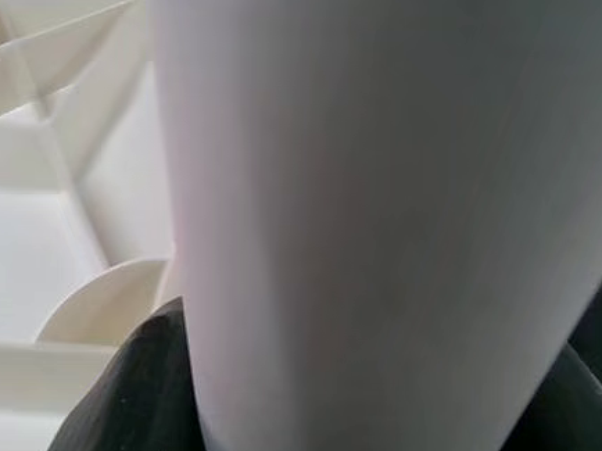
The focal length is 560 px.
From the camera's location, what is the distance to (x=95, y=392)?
0.199 feet

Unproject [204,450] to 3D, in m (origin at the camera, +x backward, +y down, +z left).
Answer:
(-0.061, 0.025, 0.011)

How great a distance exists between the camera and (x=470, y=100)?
4.4cm

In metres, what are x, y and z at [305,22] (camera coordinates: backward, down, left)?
(-0.043, -0.015, 0.000)

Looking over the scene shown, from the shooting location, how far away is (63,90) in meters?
0.27

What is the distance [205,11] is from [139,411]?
0.04 meters

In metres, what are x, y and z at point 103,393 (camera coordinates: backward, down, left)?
(-0.060, 0.018, 0.022)

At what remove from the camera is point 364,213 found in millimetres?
49

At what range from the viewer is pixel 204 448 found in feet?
0.20

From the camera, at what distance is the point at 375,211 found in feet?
0.16

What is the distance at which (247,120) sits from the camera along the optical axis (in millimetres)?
48

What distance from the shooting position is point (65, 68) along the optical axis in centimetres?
28.4

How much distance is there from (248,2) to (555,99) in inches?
0.97

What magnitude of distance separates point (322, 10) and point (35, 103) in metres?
0.25

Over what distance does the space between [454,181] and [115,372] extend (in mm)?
42

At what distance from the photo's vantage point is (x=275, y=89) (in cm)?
4.6

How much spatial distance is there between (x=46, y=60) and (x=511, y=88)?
0.29 m
